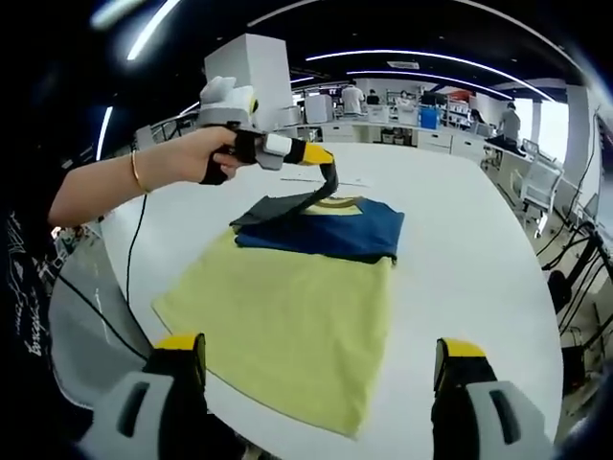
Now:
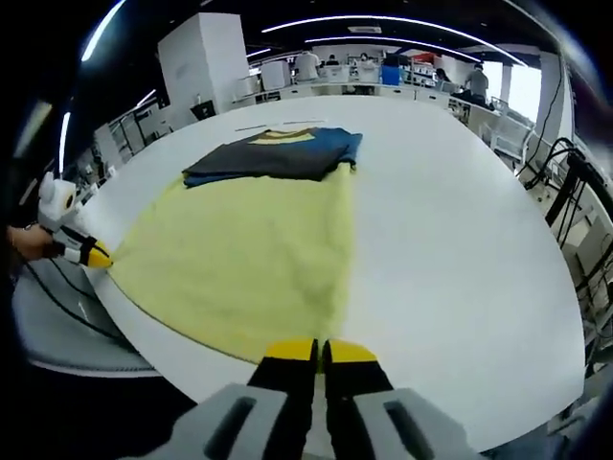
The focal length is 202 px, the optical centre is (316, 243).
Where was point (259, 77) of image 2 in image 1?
[301, 106]
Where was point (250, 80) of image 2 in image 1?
[293, 110]
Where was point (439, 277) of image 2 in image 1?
hidden
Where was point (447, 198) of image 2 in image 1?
[468, 298]
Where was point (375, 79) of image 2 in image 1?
[414, 121]
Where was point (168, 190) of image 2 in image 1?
[217, 242]
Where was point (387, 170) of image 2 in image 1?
[423, 264]
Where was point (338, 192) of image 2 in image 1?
[379, 287]
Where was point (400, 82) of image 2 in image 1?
[437, 124]
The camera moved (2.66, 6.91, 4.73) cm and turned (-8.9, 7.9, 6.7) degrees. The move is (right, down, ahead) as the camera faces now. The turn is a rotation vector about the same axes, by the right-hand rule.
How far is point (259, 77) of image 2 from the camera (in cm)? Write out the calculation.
In image 1: (301, 106)
Lens distortion: too large to triangulate
Depth ≈ 196.1 cm
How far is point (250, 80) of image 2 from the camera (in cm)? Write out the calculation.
In image 1: (293, 110)
Lens distortion: too large to triangulate
Depth ≈ 192.4 cm
